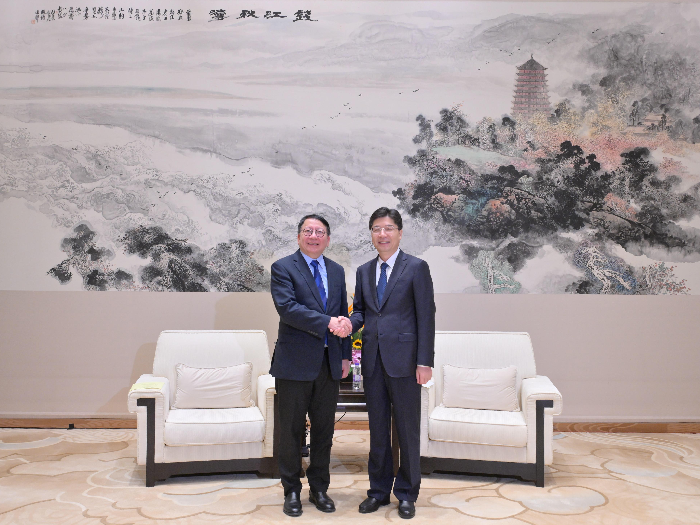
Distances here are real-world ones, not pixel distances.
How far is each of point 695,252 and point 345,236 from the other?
2.99 metres

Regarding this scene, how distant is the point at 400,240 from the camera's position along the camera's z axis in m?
3.56

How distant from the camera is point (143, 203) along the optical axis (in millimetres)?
4543

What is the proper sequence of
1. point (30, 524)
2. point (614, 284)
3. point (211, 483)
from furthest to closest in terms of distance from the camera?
point (614, 284) > point (211, 483) > point (30, 524)

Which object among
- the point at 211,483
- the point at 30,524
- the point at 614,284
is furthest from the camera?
the point at 614,284

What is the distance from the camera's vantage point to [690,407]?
452cm

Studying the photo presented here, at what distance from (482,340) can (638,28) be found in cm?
306

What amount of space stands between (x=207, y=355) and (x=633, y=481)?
115 inches

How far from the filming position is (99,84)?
15.0ft

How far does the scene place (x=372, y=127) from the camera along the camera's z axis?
460 cm

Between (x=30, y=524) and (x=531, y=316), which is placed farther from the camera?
(x=531, y=316)

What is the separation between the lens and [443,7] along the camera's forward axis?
182 inches

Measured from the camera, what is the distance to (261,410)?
11.6ft

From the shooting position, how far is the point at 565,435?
14.3ft

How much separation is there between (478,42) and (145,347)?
3.87 meters

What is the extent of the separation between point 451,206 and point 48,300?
139 inches

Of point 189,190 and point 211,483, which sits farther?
point 189,190

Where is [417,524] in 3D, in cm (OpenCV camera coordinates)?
(35, 134, 274)

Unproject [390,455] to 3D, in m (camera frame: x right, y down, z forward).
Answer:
(0.22, 1.06, 2.94)

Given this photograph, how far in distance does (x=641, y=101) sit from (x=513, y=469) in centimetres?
330

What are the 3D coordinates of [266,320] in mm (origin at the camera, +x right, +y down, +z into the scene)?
(-708, 491, 4542)

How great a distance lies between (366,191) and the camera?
4.59m

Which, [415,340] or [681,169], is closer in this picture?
[415,340]
